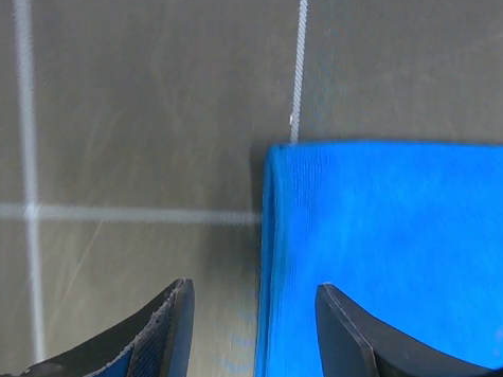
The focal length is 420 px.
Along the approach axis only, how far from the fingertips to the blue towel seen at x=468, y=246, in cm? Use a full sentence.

Moving straight along its axis, the tool tip reaches the level of the blue towel seen at x=468, y=246 after 3.7 cm.

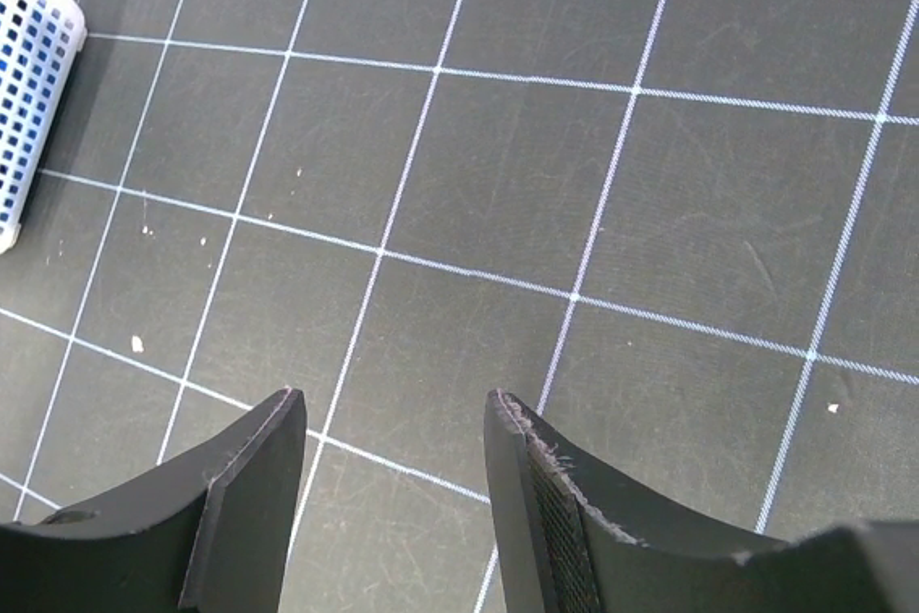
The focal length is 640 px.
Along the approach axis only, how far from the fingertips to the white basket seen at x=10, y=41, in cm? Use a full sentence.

Moving straight along its axis, the tool tip reaches the level of the white basket seen at x=10, y=41 after 31.7 cm.

